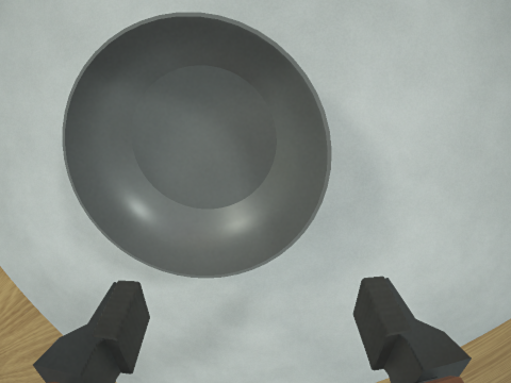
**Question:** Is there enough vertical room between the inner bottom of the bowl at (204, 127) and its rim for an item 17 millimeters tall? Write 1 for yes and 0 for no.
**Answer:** 1

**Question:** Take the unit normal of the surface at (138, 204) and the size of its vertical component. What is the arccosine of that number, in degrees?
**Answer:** 43°

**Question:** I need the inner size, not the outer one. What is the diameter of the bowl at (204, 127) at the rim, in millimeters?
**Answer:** 103 millimeters

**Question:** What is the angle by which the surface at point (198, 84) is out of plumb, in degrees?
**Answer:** 90°

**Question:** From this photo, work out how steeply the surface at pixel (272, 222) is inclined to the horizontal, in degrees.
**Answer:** 55°

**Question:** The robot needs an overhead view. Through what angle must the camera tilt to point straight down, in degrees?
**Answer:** 24°

